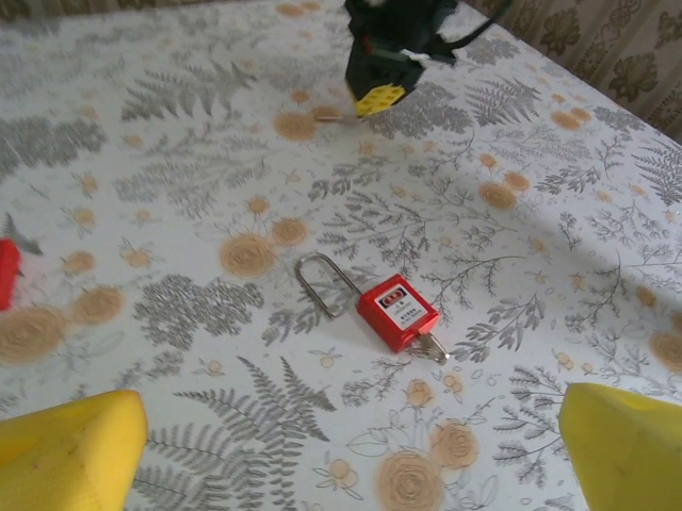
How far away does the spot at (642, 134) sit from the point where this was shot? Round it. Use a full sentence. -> Judging by eye, the spot at (642, 134) is 56 centimeters from the camera.
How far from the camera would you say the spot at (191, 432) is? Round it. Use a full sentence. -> Measured from the camera, the spot at (191, 432) is 24 centimeters away.
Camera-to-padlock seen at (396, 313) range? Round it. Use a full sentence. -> In this image, the depth of the padlock seen at (396, 313) is roughly 29 centimeters.
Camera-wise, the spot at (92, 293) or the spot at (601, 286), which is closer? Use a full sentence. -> Between the spot at (92, 293) and the spot at (601, 286), the one closer to the camera is the spot at (92, 293).
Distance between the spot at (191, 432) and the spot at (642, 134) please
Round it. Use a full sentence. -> A straight line from the spot at (191, 432) to the spot at (642, 134) would be 65 centimeters long.
